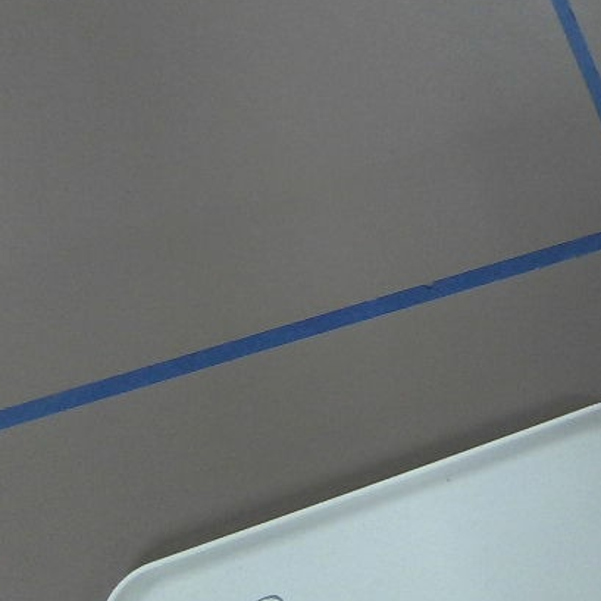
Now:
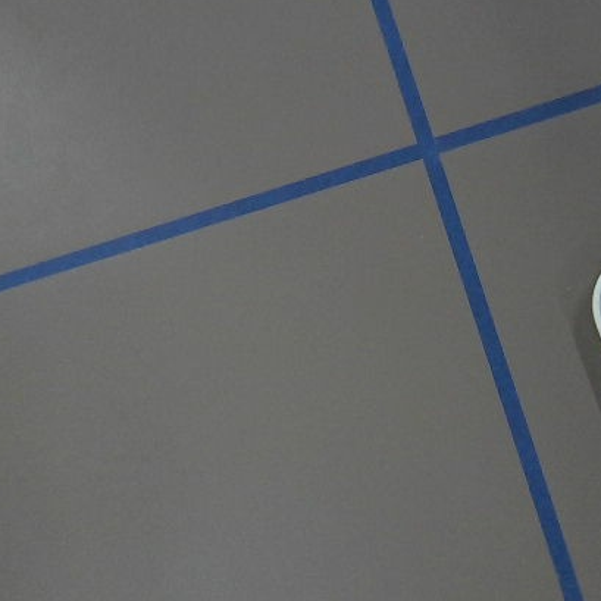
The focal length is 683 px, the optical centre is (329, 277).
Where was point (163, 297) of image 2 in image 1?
out of view
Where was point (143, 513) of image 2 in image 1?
out of view
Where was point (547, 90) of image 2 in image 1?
[85, 373]
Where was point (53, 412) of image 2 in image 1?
out of view
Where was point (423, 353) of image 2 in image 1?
out of view
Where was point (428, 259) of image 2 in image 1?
out of view
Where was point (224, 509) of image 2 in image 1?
out of view
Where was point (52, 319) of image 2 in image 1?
out of view
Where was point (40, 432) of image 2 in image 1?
out of view
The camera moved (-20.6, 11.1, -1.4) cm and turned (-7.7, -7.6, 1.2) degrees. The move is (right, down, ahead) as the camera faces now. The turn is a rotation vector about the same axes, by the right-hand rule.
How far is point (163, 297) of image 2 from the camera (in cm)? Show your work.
Match in image 1: out of view, so can't triangulate
Depth ≈ 41.4 cm
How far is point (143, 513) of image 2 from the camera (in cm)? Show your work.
Match in image 1: out of view, so can't triangulate
Depth ≈ 40.7 cm
